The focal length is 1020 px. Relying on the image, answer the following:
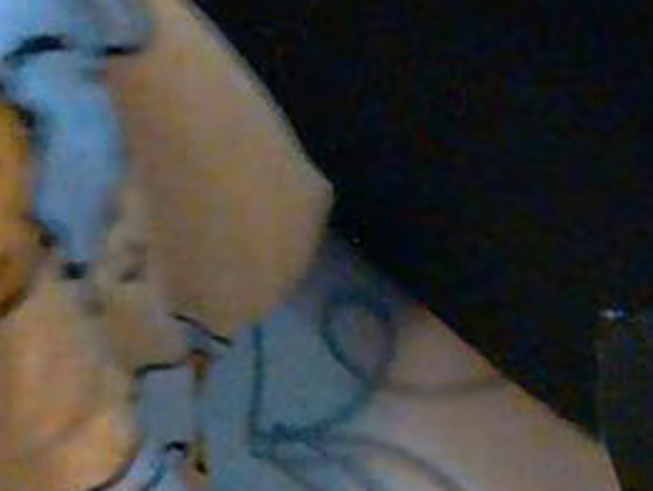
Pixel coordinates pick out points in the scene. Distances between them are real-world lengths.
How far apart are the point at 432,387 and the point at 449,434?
0.145 feet

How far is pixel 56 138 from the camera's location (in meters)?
0.30

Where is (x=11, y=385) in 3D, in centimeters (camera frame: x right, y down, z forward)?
(-9.9, 4.4, 30.9)

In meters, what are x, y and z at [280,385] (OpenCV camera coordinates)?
(-0.041, 0.120, 0.875)

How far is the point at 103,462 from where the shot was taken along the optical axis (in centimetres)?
36.8

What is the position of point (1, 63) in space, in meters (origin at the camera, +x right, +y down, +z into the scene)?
(-0.089, -0.050, 0.271)

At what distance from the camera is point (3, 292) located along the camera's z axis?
0.949 feet

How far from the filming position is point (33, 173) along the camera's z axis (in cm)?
28.8

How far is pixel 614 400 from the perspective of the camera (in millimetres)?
104

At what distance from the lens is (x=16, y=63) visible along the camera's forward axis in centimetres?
27.6

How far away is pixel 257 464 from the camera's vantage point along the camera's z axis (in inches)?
32.90

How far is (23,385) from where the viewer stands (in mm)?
315

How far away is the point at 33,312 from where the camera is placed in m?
0.31
